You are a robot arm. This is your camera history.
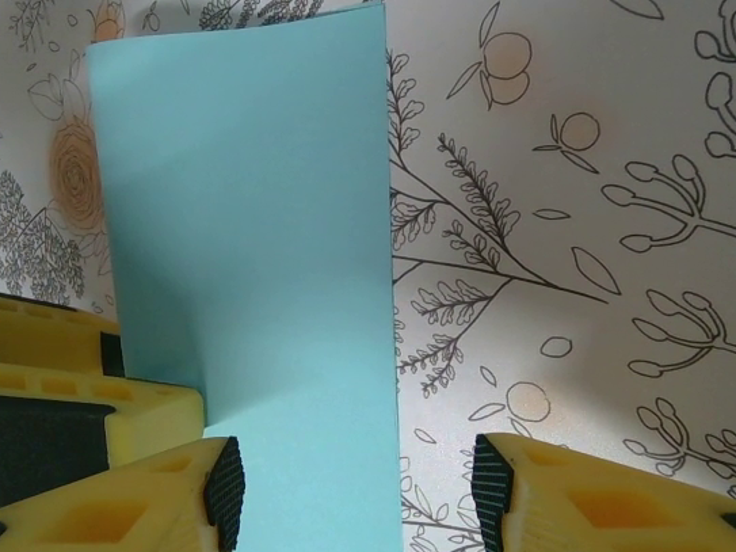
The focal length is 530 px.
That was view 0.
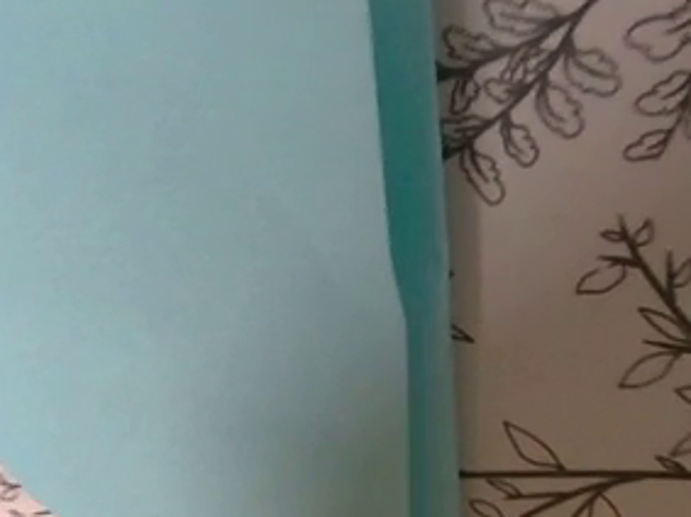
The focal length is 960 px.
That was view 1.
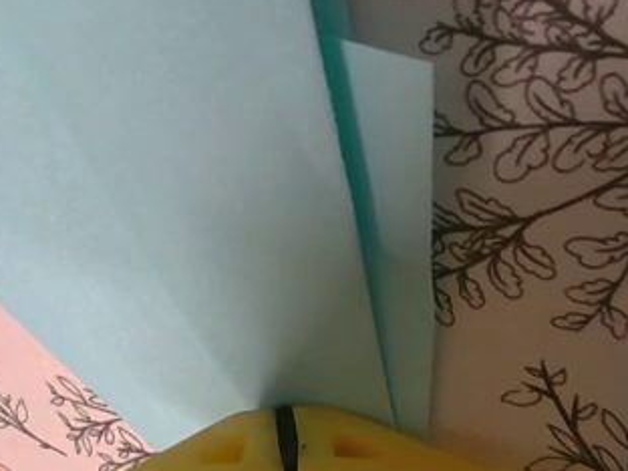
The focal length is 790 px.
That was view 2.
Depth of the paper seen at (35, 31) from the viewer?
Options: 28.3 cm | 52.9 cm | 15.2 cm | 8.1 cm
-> 8.1 cm
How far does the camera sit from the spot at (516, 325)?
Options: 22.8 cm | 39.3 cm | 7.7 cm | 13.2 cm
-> 7.7 cm
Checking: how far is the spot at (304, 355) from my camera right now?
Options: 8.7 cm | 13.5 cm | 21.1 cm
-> 8.7 cm
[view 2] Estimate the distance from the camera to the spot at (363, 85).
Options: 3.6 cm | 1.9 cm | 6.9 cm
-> 6.9 cm
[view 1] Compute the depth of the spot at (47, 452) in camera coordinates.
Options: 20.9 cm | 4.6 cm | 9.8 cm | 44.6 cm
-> 9.8 cm
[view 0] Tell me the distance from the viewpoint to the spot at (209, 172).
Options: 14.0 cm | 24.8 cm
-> 14.0 cm
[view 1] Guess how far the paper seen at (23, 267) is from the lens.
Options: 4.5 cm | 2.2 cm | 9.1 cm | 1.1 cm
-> 9.1 cm
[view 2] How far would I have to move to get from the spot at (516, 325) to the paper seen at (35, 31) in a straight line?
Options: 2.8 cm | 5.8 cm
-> 5.8 cm
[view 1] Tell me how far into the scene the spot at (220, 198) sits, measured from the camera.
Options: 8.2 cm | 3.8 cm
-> 8.2 cm
